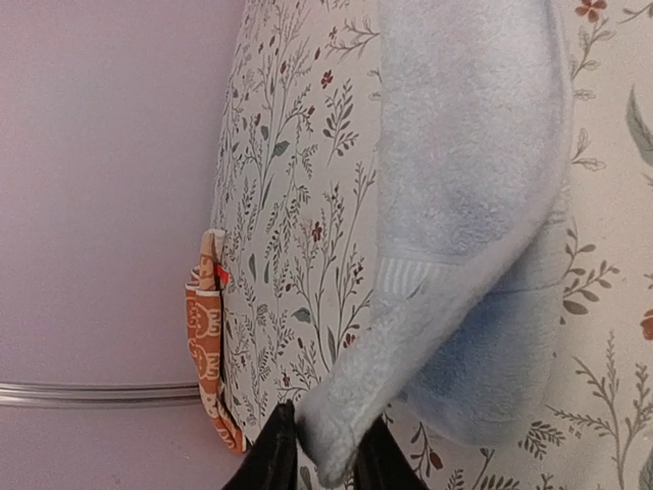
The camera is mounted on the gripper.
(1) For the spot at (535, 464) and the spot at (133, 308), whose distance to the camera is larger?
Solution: The spot at (133, 308).
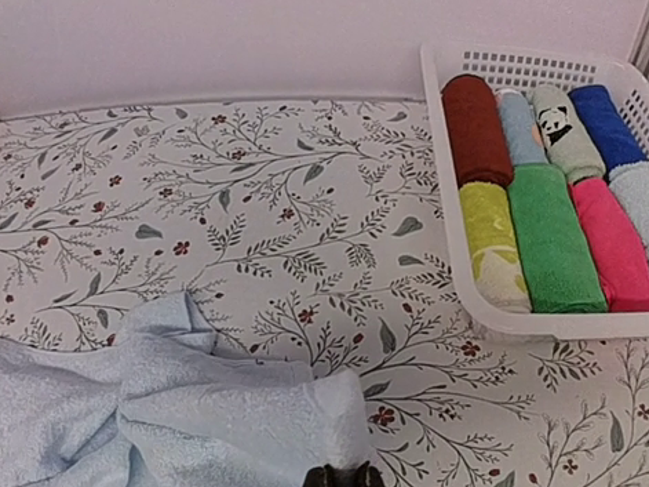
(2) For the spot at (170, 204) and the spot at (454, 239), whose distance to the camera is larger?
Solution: The spot at (170, 204).
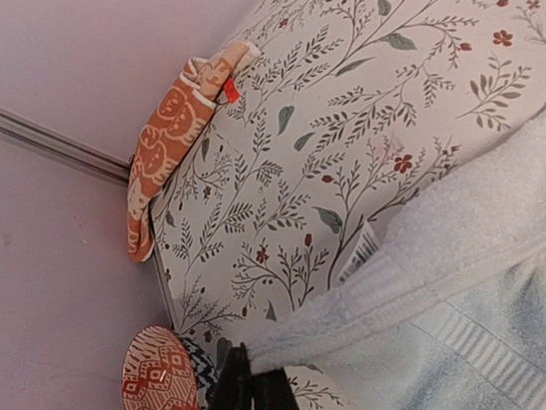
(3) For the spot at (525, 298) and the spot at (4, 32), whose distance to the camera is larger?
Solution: The spot at (4, 32).
